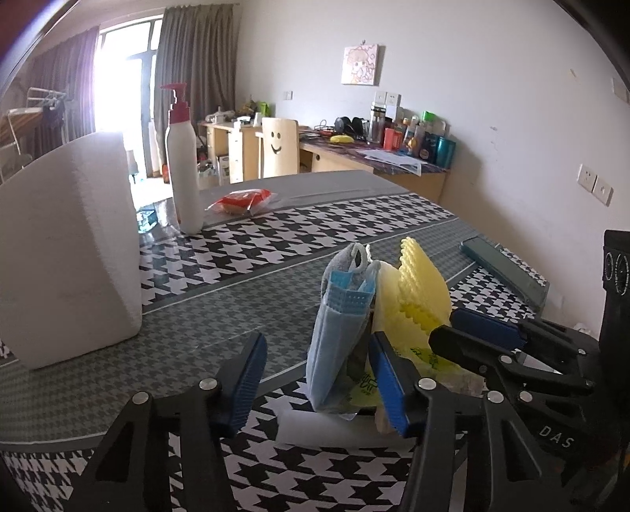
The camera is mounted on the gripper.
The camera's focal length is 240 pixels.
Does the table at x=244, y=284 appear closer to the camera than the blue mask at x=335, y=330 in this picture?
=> nope
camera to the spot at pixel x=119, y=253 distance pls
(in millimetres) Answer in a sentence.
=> The camera sees the spot at pixel x=119, y=253 at a depth of 144 millimetres.
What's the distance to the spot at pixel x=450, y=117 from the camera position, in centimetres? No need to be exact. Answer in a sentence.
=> From the lens, the spot at pixel x=450, y=117 is about 85 centimetres away.
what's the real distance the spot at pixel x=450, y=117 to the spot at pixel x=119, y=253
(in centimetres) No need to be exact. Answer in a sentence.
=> Measured point to point, the spot at pixel x=450, y=117 and the spot at pixel x=119, y=253 are 130 centimetres apart.
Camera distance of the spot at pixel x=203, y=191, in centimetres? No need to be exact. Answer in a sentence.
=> The spot at pixel x=203, y=191 lies at roughly 41 centimetres from the camera.
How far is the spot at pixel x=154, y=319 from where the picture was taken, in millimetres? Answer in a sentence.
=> The spot at pixel x=154, y=319 is at a depth of 179 millimetres.
